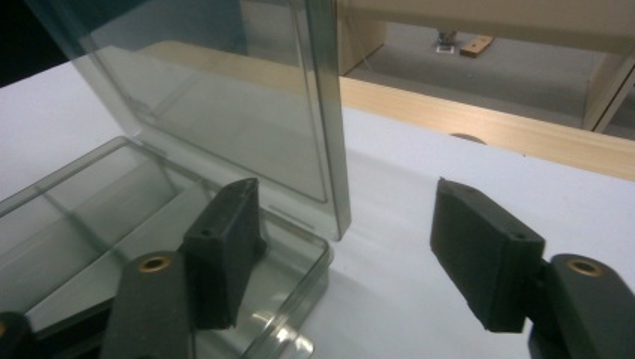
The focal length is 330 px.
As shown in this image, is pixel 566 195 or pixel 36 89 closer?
pixel 566 195

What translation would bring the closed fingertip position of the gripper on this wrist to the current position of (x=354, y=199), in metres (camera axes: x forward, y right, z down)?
(0.133, 0.020, 0.006)

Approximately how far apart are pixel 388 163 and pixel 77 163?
23.6 cm

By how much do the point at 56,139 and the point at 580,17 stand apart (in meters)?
1.527

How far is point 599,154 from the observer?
29.1cm

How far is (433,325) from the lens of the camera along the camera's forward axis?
0.574 ft

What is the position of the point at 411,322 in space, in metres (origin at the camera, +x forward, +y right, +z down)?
(0.177, 0.052, 0.077)

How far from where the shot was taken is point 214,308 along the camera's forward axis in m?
0.067

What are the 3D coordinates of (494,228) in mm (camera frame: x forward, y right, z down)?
(74, 41, 11)

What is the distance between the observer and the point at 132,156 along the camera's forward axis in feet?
0.851

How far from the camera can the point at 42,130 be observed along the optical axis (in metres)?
0.344

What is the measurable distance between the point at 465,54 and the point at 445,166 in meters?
2.005

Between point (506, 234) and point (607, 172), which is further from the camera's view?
point (607, 172)

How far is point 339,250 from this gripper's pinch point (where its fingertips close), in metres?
0.107

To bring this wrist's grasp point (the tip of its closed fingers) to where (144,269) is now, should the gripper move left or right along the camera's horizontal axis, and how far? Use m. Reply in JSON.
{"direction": "left", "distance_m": 0.041}

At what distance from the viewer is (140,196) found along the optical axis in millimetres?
231

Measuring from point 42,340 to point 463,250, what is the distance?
92mm

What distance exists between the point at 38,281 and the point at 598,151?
443 mm

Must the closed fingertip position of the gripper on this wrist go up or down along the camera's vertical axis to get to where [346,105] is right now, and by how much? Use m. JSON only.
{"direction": "up", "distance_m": 0.097}

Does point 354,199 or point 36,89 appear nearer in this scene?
point 354,199

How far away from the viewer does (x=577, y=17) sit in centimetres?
113.2

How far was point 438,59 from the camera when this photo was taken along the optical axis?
1932 millimetres

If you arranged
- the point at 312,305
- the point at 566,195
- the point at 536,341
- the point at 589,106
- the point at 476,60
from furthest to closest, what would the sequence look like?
the point at 476,60
the point at 589,106
the point at 566,195
the point at 312,305
the point at 536,341

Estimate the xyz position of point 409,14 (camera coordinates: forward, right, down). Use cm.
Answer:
(145.6, 42.1, -75.1)

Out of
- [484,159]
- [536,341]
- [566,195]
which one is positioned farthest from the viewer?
[484,159]

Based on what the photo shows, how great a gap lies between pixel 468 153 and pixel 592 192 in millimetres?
88

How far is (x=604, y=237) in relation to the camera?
0.681 ft
